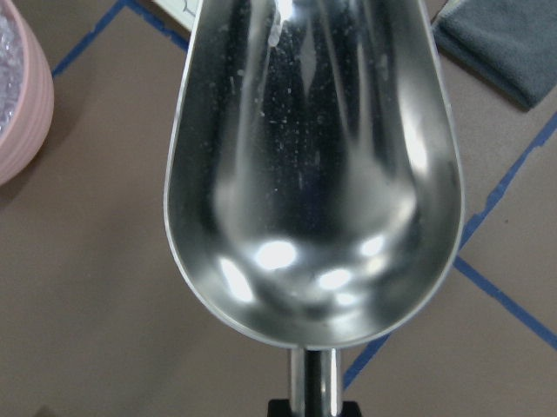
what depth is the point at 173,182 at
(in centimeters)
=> 17.2cm
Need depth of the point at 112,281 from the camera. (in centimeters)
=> 36.3cm
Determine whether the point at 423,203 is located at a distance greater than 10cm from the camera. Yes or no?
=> yes
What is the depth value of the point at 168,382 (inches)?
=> 13.8in
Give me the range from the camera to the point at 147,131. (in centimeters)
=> 37.9cm
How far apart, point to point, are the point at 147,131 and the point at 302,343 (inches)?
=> 11.7in
